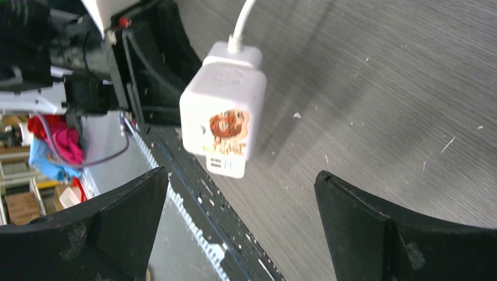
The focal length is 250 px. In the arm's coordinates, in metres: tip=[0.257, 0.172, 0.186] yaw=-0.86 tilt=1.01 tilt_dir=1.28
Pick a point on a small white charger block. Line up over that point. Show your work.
Small white charger block: pixel (221, 100)
Going straight down, the gripper lands at: (343, 150)
Error right in the image ~ -0.027 m
Error up in the image ~ 0.045 m
Image right, in the arm's axes = (cos(yaw), sin(yaw)) = (cos(-0.86), sin(-0.86)) = (0.652, -0.758)
Image up, in the arm's axes = (-sin(yaw), cos(yaw)) = (0.758, 0.652)
Move = error right * image right + error up * image up = -0.027 * (0.652, -0.758) + 0.045 * (0.758, 0.652) = (0.017, 0.050) m
Target = tip + move = (0.257, 0.172) + (0.017, 0.050) = (0.274, 0.222) m
Length of the move = sqrt(0.017**2 + 0.050**2) = 0.053 m
Lined up to begin with (within 0.02 m)? 0.053 >= 0.02, so no
